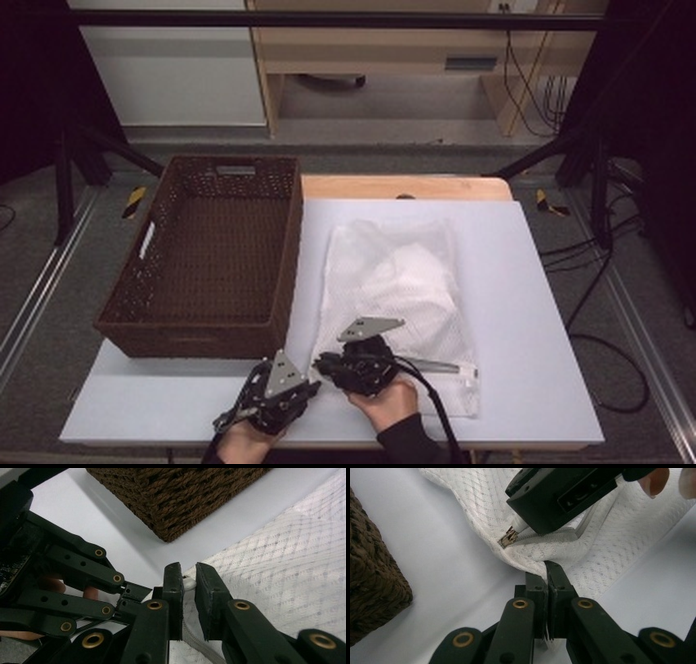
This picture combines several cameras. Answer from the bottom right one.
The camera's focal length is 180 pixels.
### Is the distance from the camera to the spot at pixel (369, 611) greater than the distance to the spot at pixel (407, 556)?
No

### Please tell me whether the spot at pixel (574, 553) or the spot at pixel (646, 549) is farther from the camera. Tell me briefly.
The farther one is the spot at pixel (646, 549).

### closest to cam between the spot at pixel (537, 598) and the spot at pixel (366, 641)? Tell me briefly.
It's the spot at pixel (537, 598).

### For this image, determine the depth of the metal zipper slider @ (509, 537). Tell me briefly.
The camera is 3.5 inches from the metal zipper slider @ (509, 537).

